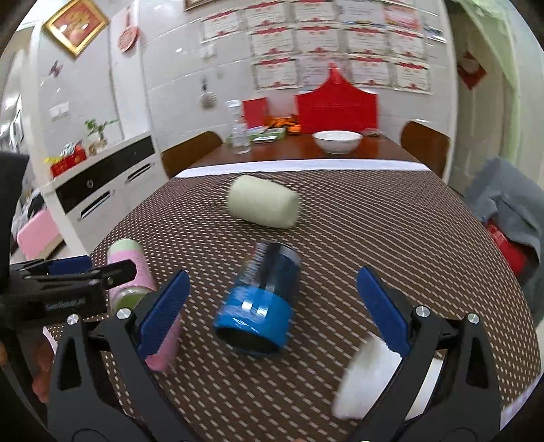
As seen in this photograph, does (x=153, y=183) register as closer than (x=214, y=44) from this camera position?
No

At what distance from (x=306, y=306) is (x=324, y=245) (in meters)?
0.11

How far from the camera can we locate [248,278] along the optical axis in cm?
18.9

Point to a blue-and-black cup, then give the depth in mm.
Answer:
(260,299), 167 mm

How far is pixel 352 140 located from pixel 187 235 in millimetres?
563

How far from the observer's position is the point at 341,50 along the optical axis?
2.899 feet

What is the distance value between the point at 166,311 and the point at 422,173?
2.095ft

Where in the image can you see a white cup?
[363,384]

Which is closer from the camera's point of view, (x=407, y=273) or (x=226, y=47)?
(x=407, y=273)

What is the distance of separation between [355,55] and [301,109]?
49.8cm

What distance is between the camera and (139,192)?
126.1cm

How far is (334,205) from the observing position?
397mm

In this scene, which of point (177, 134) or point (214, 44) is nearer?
point (214, 44)

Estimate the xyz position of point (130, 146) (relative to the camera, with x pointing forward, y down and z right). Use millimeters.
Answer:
(1142, -434, -974)

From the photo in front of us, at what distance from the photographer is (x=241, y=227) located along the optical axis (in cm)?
37.0

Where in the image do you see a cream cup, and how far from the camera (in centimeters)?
[263,204], 32.6 centimeters

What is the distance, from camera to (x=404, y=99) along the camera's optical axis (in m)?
0.95

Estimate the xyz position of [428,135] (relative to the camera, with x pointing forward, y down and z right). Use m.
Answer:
(0.700, -0.332, 0.687)

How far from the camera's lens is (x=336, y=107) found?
906mm

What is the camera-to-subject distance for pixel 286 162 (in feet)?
2.09

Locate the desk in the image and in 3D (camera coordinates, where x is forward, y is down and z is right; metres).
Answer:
(391, 218), at (0.336, 0.014, 0.212)
